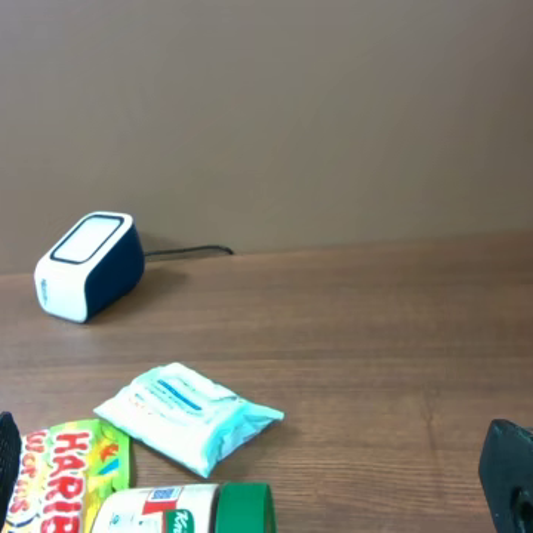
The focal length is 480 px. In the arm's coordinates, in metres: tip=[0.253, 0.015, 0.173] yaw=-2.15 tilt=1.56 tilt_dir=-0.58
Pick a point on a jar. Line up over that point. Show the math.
Jar: pixel (230, 508)
Where the gripper would land: below the image
Error right in the image ≈ -0.026 m
Error up in the image ≈ 0.081 m
Image right, in the arm's axes = (cos(yaw), sin(yaw)) = (cos(-2.15), sin(-2.15)) = (-0.547, -0.837)
Image up, in the arm's axes = (-sin(yaw), cos(yaw)) = (0.837, -0.547)
Move = error right × image right + error up × image up = -0.026 × (-0.547, -0.837) + 0.081 × (0.837, -0.547) = (0.082, -0.023) m
Target = tip + move = (0.253, 0.015) + (0.082, -0.023) = (0.335, -0.008) m
Length of the move = √(0.082² + (-0.023)²) = 0.085 m
Lined up already (within 0.02 m)? 0.085 ≥ 0.02, so no
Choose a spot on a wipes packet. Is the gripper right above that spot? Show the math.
Wipes packet: pixel (176, 412)
Where the gripper would land: below the image
Error right in the image ≈ -0.077 m
Error up in the image ≈ 0.196 m
Image right, in the arm's axes = (cos(yaw), sin(yaw)) = (cos(-2.15), sin(-2.15)) = (-0.547, -0.837)
Image up, in the arm's axes = (-sin(yaw), cos(yaw)) = (0.837, -0.547)
Move = error right × image right + error up × image up = -0.077 × (-0.547, -0.837) + 0.196 × (0.837, -0.547) = (0.206, -0.043) m
Target = tip + move = (0.253, 0.015) + (0.206, -0.043) = (0.459, -0.028) m
Length of the move = √(0.206² + (-0.043)²) = 0.210 m
Lined up (within 0.02 m)? 0.210 ≥ 0.02, so no
